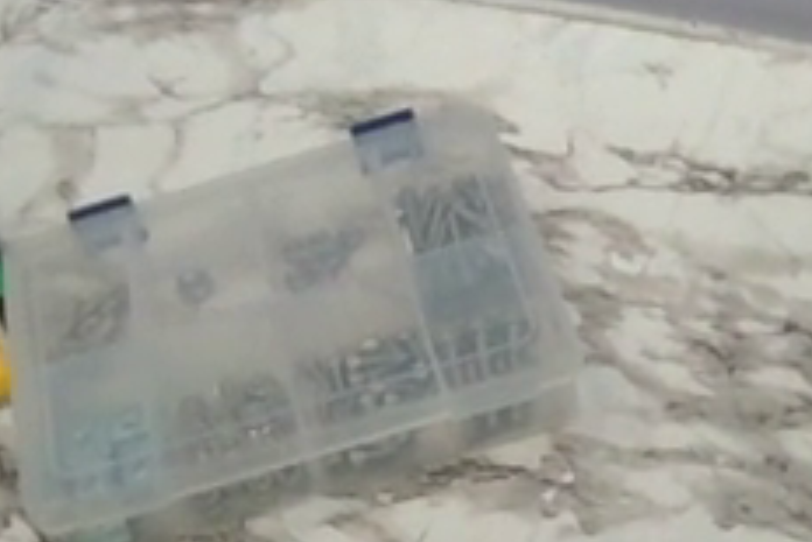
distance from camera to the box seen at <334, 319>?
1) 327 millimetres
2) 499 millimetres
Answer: 2) 499 millimetres
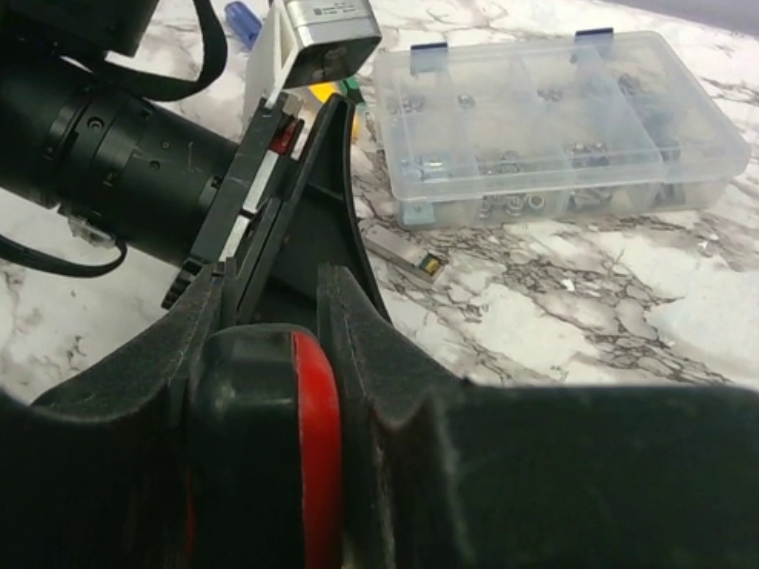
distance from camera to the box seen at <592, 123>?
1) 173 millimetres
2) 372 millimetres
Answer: 2) 372 millimetres
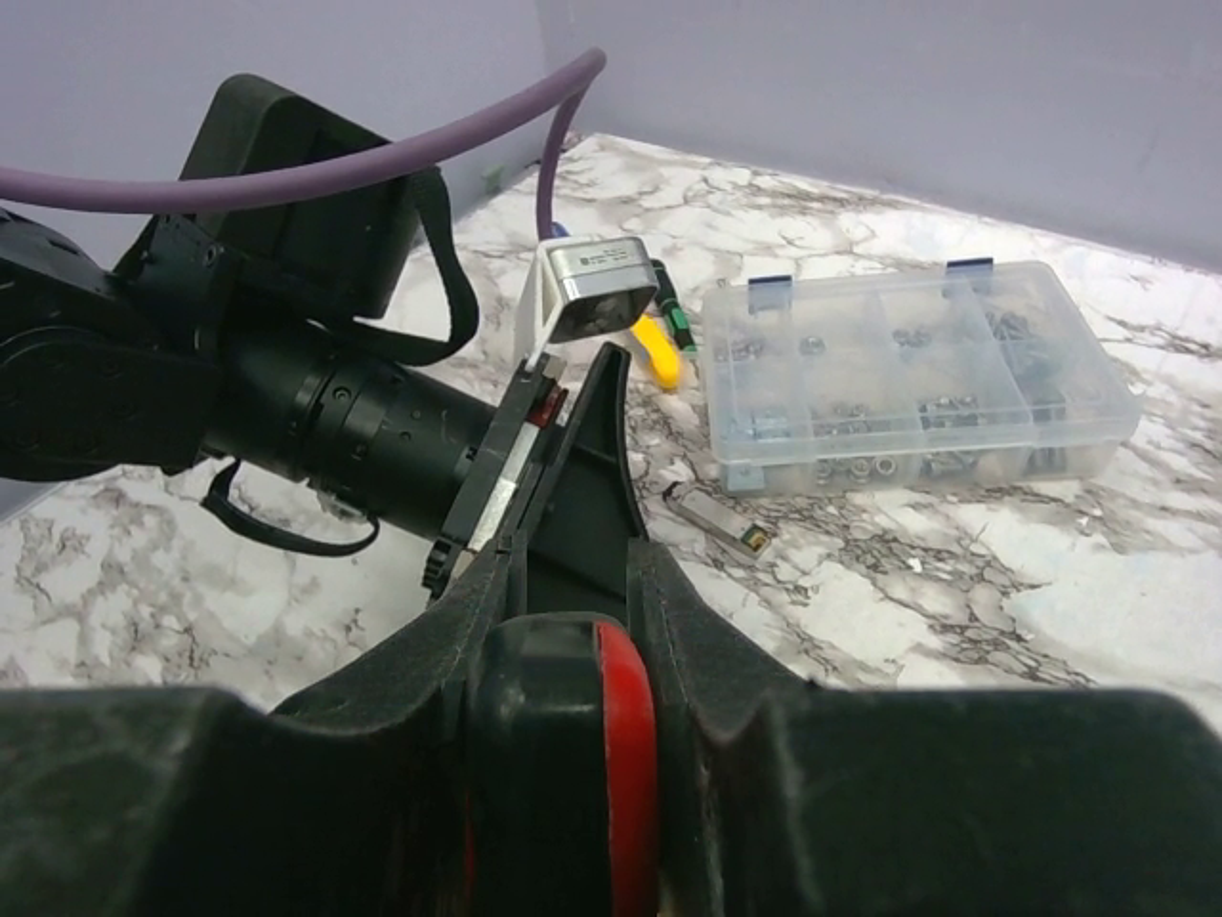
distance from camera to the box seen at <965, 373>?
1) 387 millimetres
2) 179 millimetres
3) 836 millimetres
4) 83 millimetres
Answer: 1) 387 millimetres
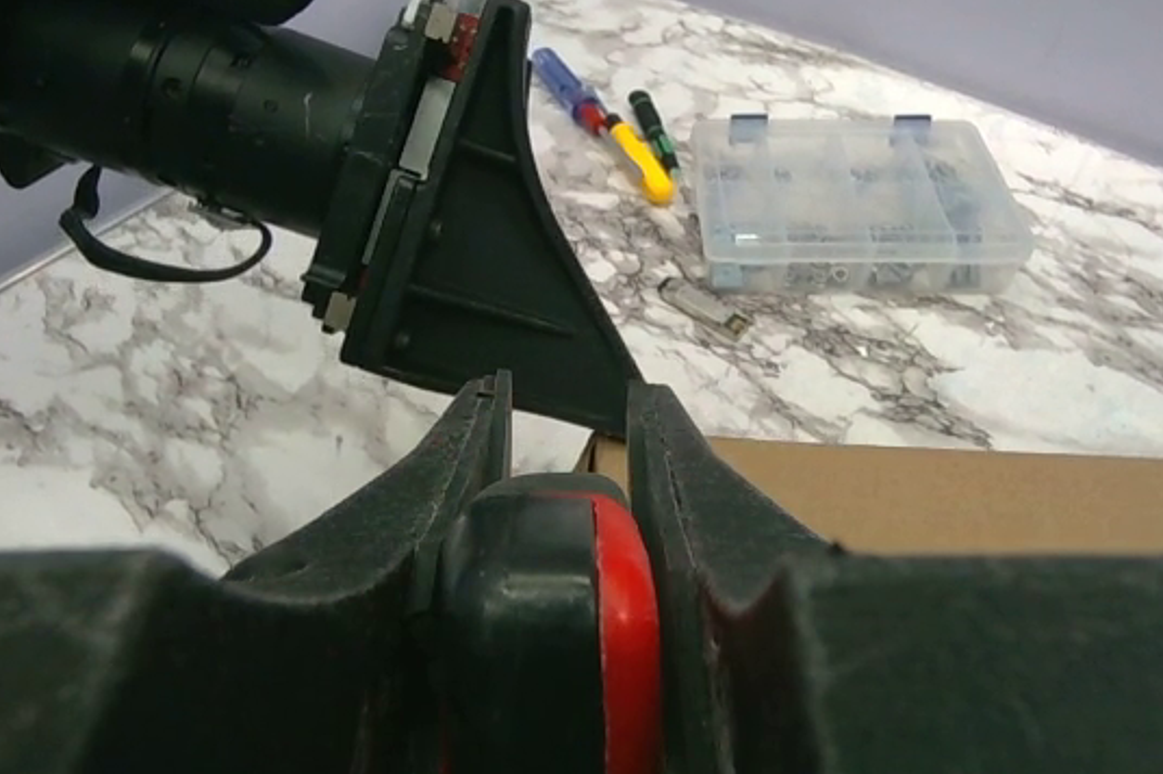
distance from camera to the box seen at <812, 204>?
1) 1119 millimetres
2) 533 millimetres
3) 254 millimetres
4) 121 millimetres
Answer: 2) 533 millimetres
